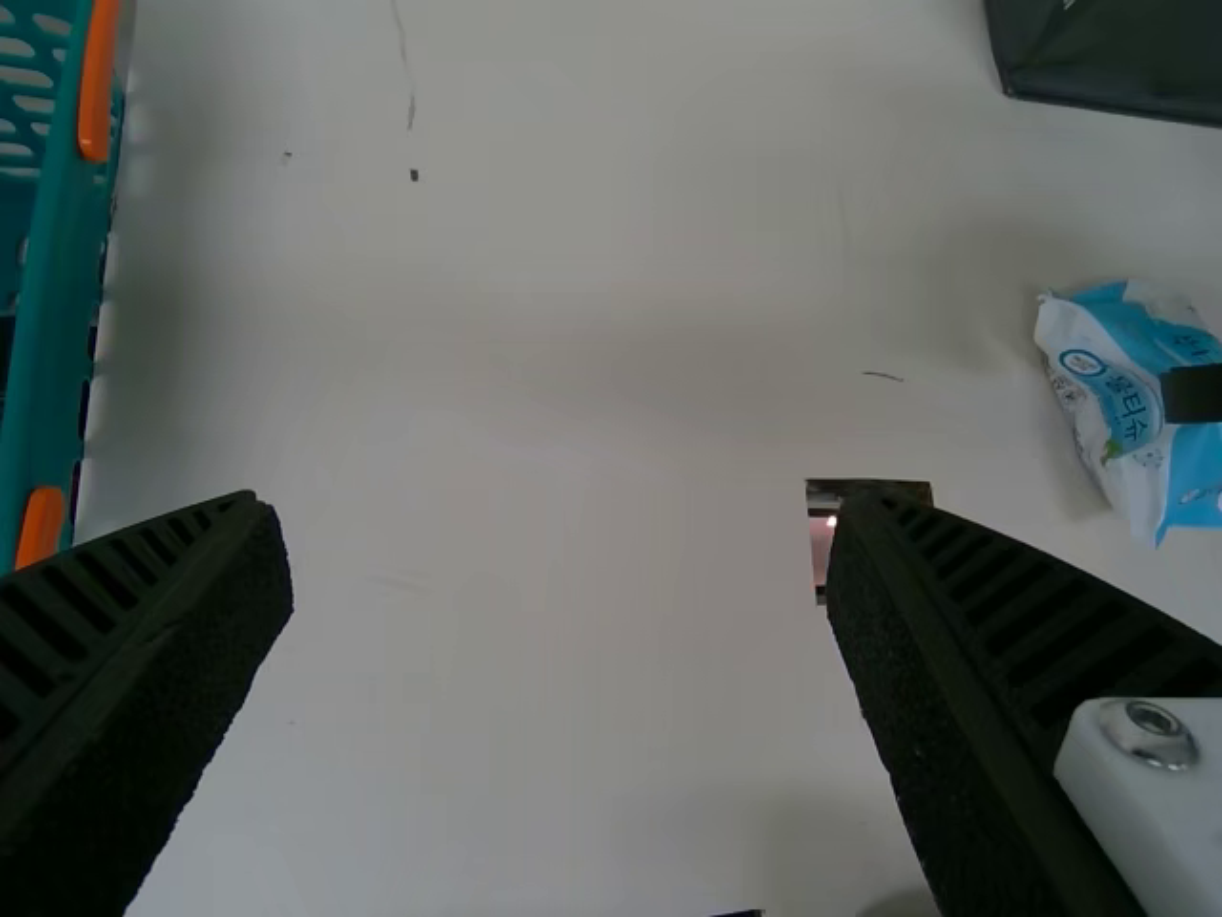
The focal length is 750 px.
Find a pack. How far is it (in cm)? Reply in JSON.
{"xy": [1127, 409], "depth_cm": 36.5}
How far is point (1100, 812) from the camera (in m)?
0.061
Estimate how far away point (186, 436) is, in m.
0.307
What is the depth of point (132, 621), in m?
0.082
